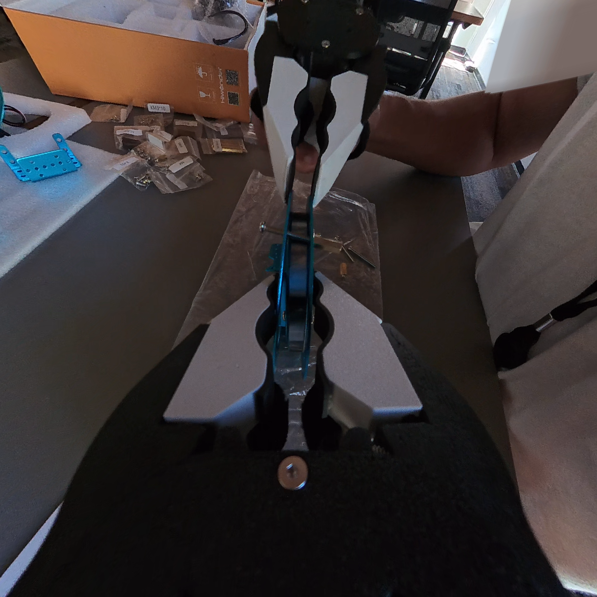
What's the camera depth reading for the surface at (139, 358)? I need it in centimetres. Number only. 19.0
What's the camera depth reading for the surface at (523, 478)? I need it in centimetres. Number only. 19.0
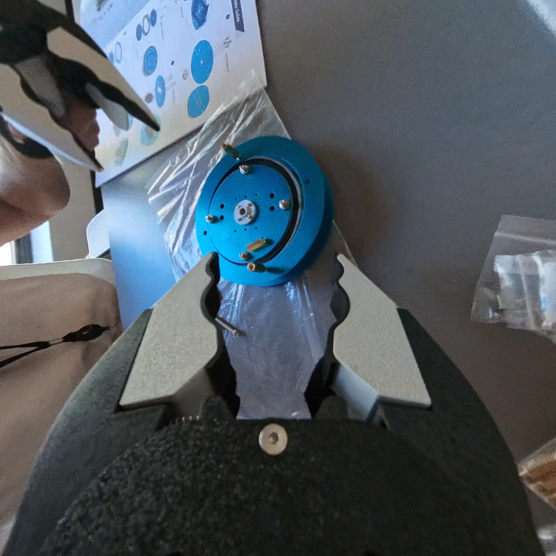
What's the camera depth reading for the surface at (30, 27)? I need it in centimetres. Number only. 18.3
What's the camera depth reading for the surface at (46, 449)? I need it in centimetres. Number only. 5.2
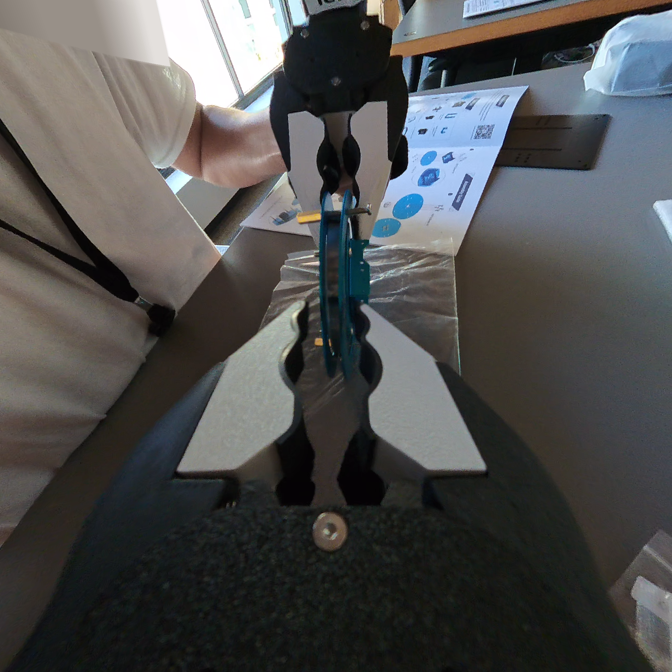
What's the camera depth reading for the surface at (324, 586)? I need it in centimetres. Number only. 4.3
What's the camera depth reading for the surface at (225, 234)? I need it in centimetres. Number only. 188.7
